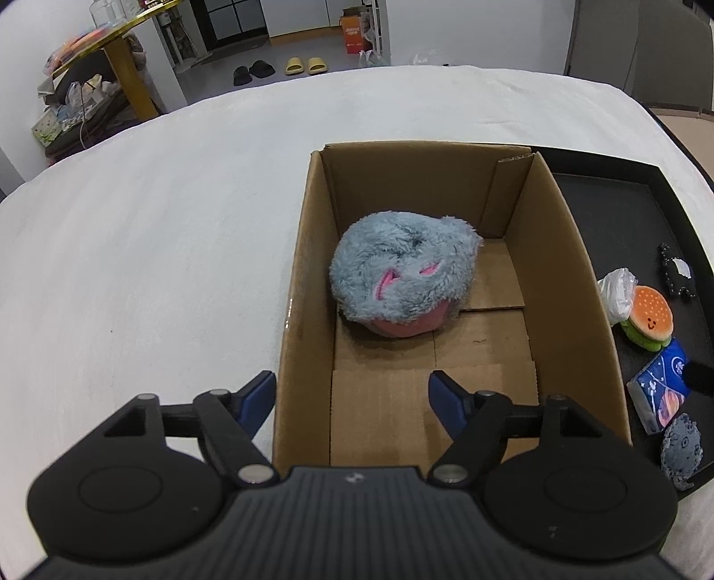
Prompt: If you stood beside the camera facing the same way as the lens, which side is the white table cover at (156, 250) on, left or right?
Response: left

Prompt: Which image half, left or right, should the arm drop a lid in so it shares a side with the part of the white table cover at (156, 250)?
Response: left

